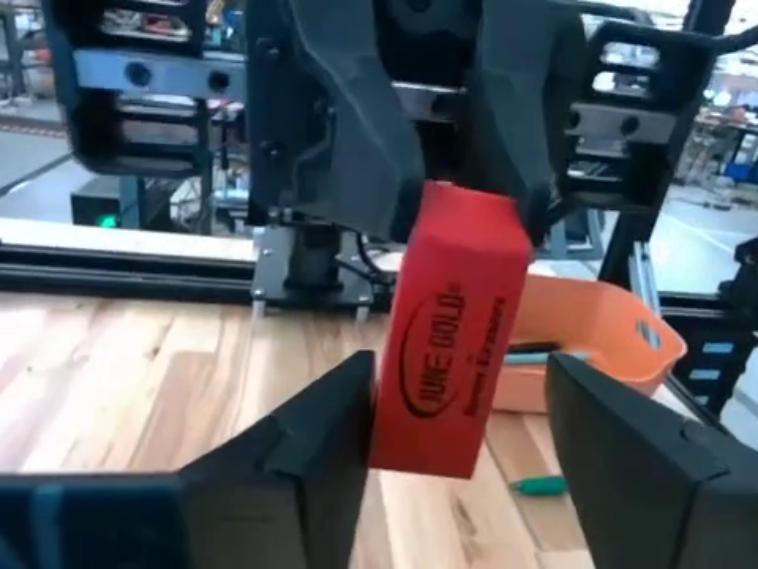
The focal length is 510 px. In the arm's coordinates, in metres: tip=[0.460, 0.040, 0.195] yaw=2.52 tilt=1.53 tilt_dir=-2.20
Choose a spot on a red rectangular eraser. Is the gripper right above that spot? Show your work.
Red rectangular eraser: pixel (449, 329)
Where the gripper would land: below the image
Offset right in the image ≈ -0.008 m
Offset up in the image ≈ -0.014 m (measured parallel to the ground, though from here the point appears above the landing spot)
Image right, in the arm's axes = (cos(yaw), sin(yaw)) = (cos(2.52), sin(2.52)) = (-0.813, 0.582)
Image up, in the arm's axes = (-sin(yaw), cos(yaw)) = (-0.582, -0.813)
Move = offset right · image right + offset up · image up = -0.008 · (-0.813, 0.582) + (-0.014) · (-0.582, -0.813) = (0.015, 0.007) m
Target = tip + move = (0.460, 0.040) + (0.015, 0.007) = (0.475, 0.047) m
Distance to move = √(0.015² + 0.007²) = 0.017 m
Lined up (within 0.02 m)? 0.017 < 0.02, so yes
